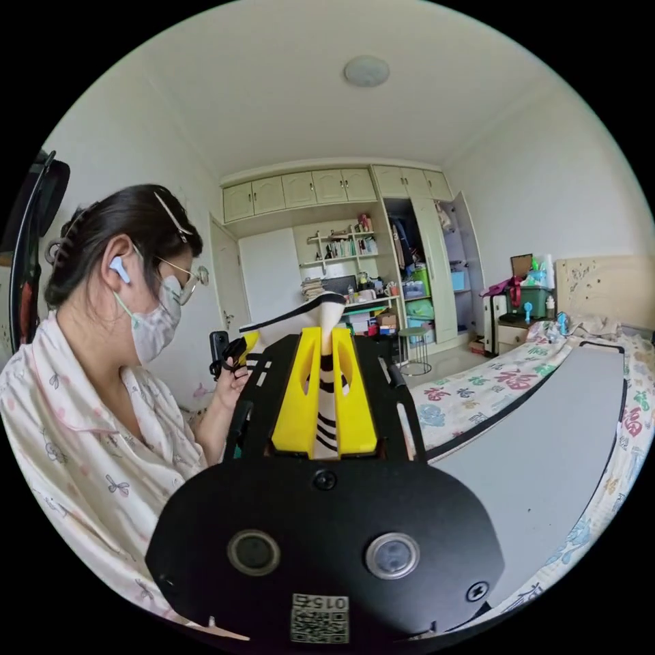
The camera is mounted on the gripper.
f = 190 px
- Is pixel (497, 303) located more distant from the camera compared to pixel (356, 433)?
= Yep
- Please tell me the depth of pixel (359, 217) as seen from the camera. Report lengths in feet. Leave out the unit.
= 11.5
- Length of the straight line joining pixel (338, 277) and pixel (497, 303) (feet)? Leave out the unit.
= 9.1
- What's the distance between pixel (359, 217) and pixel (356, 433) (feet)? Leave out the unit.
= 13.9
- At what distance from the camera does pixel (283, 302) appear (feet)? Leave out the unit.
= 12.4
